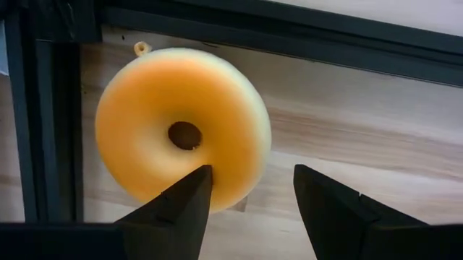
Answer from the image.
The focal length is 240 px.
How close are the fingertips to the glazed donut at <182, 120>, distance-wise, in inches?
Approximately 1.6 inches.
